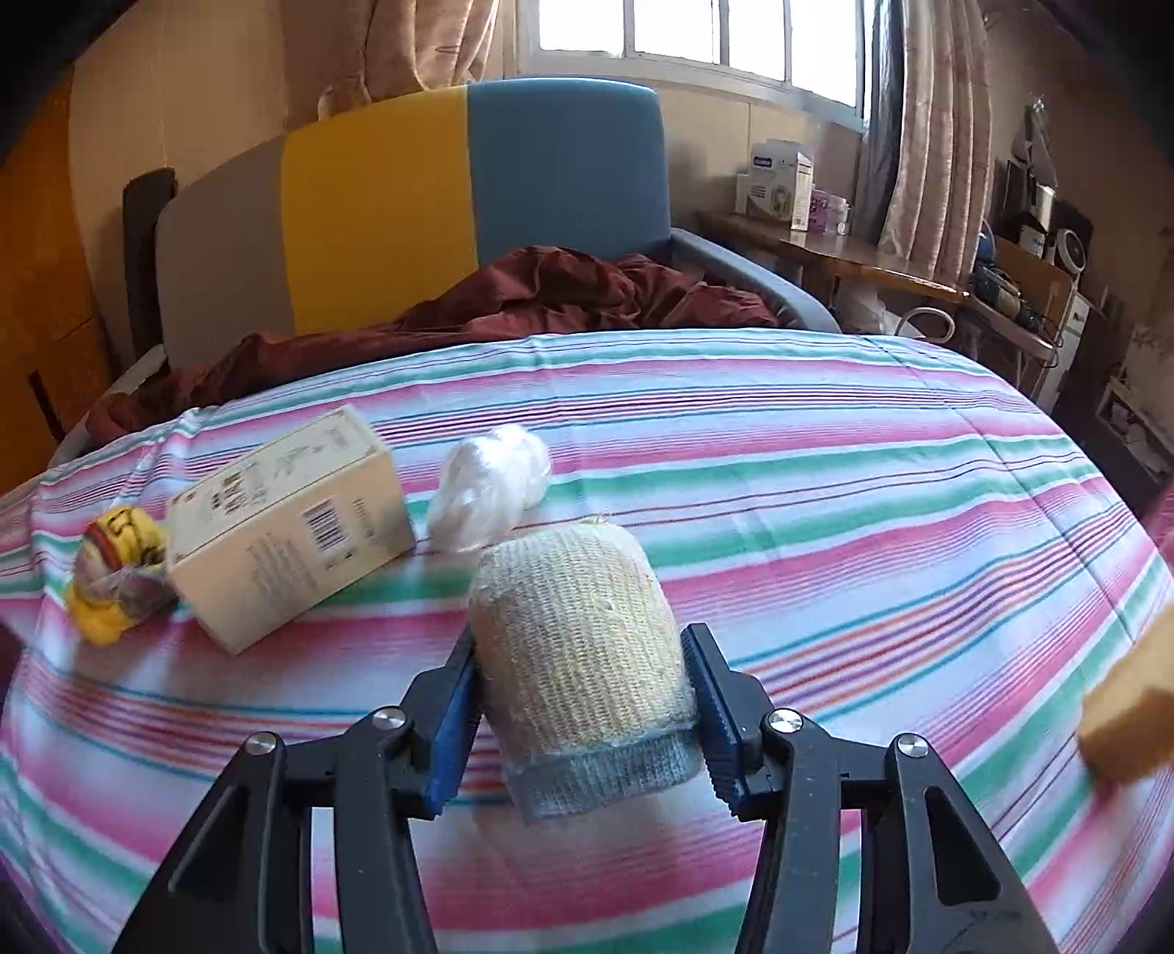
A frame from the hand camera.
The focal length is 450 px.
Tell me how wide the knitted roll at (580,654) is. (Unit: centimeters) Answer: Around 4.6 cm across.
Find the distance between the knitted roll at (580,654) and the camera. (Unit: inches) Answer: Depth: 3.6 in.
